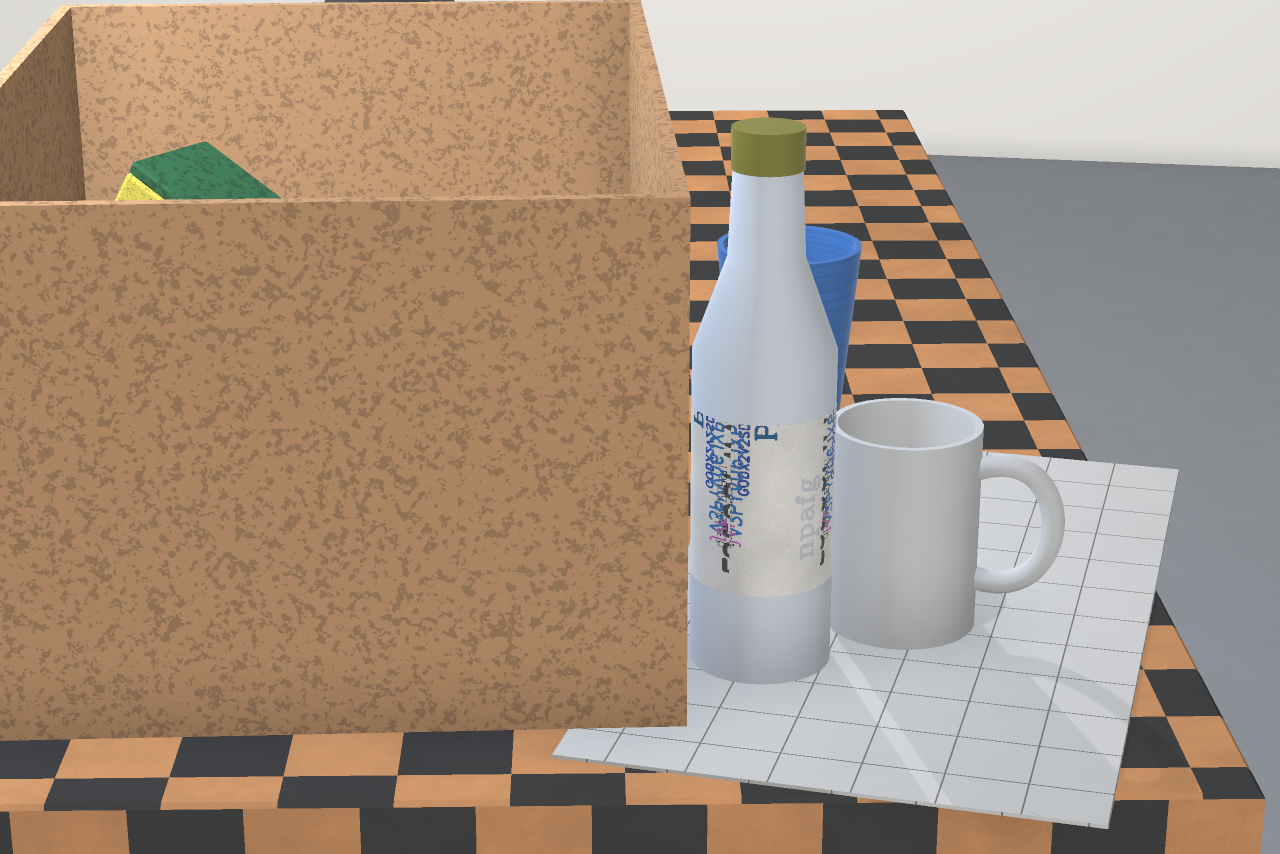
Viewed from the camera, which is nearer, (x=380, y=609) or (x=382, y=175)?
(x=380, y=609)

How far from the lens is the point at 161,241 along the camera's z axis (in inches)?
37.05

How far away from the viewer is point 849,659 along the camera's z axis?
107.9 centimetres

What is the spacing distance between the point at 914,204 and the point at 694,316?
1.007 feet

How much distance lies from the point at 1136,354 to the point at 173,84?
2.324 m

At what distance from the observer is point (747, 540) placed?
3.395 feet

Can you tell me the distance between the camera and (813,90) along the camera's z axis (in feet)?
14.765

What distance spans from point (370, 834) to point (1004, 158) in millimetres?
3646

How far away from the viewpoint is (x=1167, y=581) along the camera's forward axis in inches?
107.25

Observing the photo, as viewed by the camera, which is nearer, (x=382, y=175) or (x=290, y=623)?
(x=290, y=623)

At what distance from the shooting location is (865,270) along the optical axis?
1631mm

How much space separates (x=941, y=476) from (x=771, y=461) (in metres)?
0.085

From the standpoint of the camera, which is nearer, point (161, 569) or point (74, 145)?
point (161, 569)

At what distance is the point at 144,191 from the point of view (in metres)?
1.162

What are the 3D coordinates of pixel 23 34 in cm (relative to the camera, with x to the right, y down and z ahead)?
(-114.8, -73.1, 470.4)

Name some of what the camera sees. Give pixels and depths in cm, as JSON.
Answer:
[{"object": "bottle", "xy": [763, 431], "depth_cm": 101.8}]

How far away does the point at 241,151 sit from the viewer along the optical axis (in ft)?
4.369

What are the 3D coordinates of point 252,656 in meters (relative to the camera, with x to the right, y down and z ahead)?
(-0.153, 0.091, 1.001)
